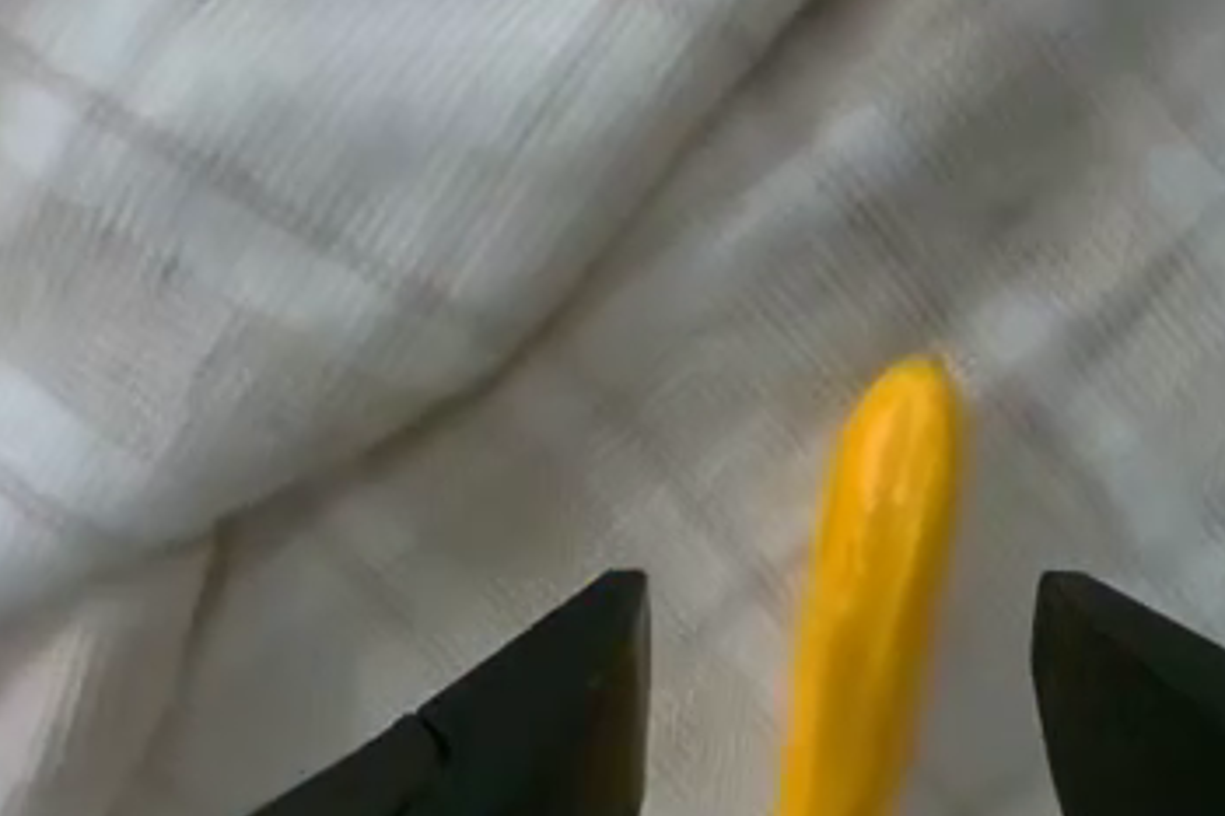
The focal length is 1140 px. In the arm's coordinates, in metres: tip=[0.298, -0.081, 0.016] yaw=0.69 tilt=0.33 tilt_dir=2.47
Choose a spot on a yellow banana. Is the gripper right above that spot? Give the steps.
Yellow banana: pixel (897, 471)
Going straight down, the gripper lands at: (862, 609)
Error right in the image ≈ 0.004 m
Error up in the image ≈ 0.015 m
Image right, in the arm's axes = (cos(yaw), sin(yaw)) = (cos(0.69), sin(0.69)) = (0.771, 0.637)
Image up, in the arm's axes = (-sin(yaw), cos(yaw)) = (-0.637, 0.771)
Move = error right * image right + error up * image up = 0.004 * (0.771, 0.637) + 0.015 * (-0.637, 0.771) = (-0.006, 0.014) m
Target = tip + move = (0.298, -0.081) + (-0.006, 0.014) = (0.292, -0.067) m
Distance to move = sqrt((-0.006)^2 + 0.014^2) = 0.015 m
Lined up (within 0.02 m)? 0.015 < 0.02, so yes
